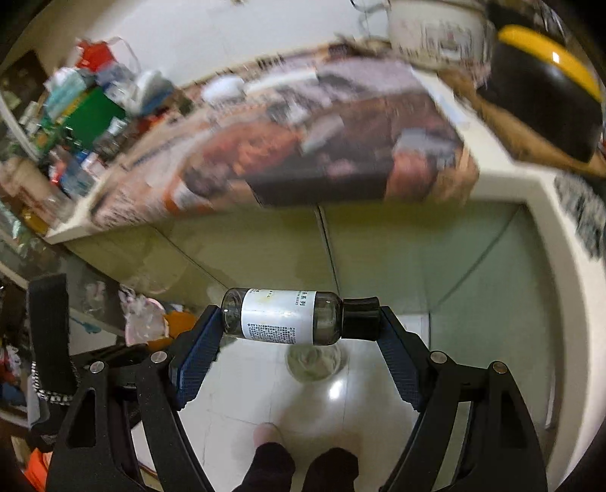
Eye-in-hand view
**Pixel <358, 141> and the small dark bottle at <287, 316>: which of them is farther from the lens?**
pixel <358, 141>

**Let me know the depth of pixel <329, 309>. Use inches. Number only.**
3.9

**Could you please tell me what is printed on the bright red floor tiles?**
The floor tiles are whitish, not red.

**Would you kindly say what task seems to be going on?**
Picking up or moving a small bottle.

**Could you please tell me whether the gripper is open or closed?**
The gripper is closed around an object, with its fingers held apart by it.

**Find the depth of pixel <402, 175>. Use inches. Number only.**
8.4

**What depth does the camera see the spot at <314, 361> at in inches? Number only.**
31.0

